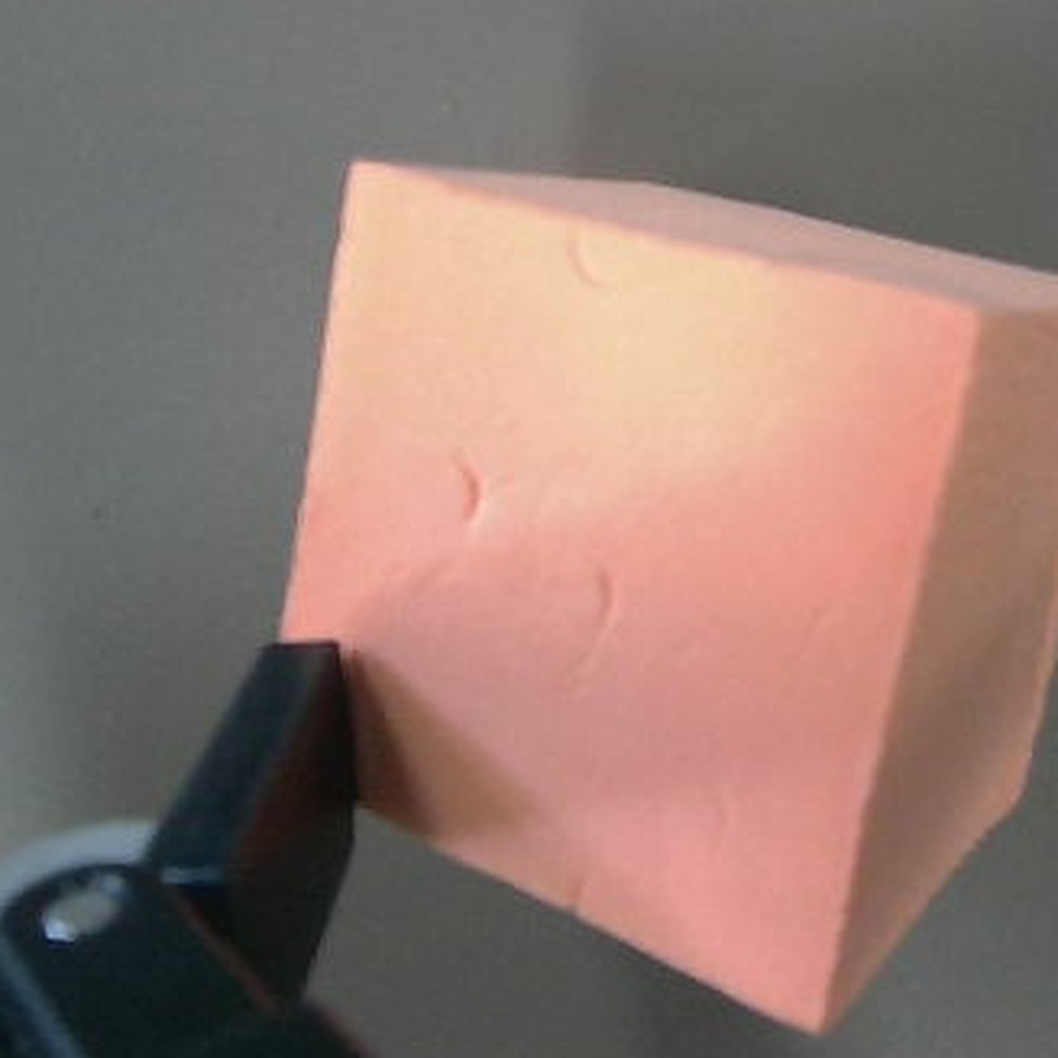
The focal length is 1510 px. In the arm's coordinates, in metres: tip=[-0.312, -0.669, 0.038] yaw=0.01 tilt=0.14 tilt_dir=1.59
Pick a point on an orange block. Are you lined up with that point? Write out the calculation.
Orange block: pixel (703, 622)
Where the gripper would land: (805, 679)
Offset right in the image ≈ -0.010 m
Offset up in the image ≈ 0.014 m
Image right, in the arm's axes = (cos(yaw), sin(yaw)) = (cos(0.01), sin(0.01)) = (1.000, 0.010)
Image up, in the arm's axes = (-sin(yaw), cos(yaw)) = (-0.010, 1.000)
Move = offset right × image right + offset up × image up = -0.010 × (1.000, 0.010) + 0.014 × (-0.010, 1.000) = (-0.010, 0.014) m
Goal = tip + move = (-0.312, -0.669) + (-0.010, 0.014) = (-0.322, -0.655) m
Length of the move = √((-0.010)² + 0.014²) = 0.017 m
Lined up (within 0.02 m)? 0.017 < 0.02, so yes
